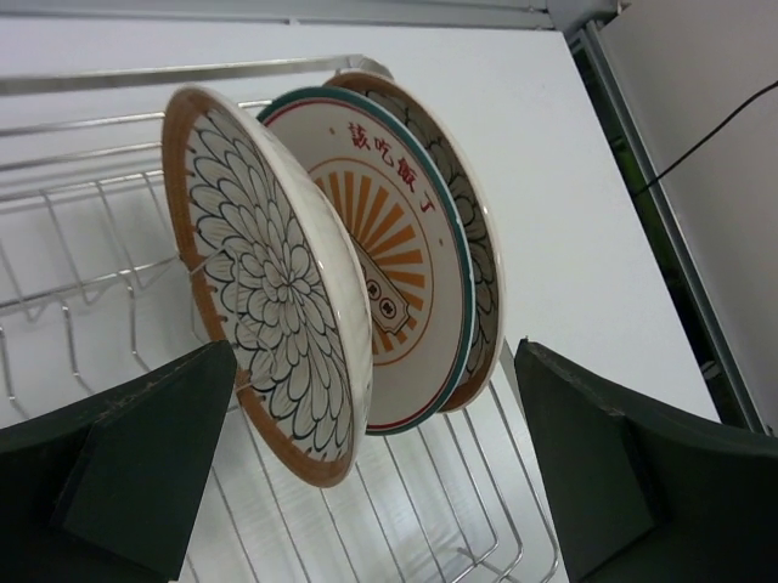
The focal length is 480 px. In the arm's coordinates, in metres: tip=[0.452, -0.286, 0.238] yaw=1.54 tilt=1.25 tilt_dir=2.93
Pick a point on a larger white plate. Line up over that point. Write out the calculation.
Larger white plate: at (401, 255)
Spot straight below the gripper: (346, 361)
Error right in the picture ≈ 0.052 m
Error up in the picture ≈ 0.070 m
Picture right, in the arm's axes = (cos(yaw), sin(yaw)) = (cos(1.54), sin(1.54)) = (0.031, 1.000)
Picture up, in the arm's axes = (-sin(yaw), cos(yaw)) = (-1.000, 0.031)
Move = error right × picture right + error up × picture up = 0.052 × (0.031, 1.000) + 0.070 × (-1.000, 0.031) = (-0.068, 0.054) m
Target = tip + move = (0.452, -0.286) + (-0.068, 0.054) = (0.384, -0.232) m
Length of the move = √((-0.068)² + 0.054²) = 0.087 m
Lined up already (within 0.02 m)? 0.087 ≥ 0.02, so no
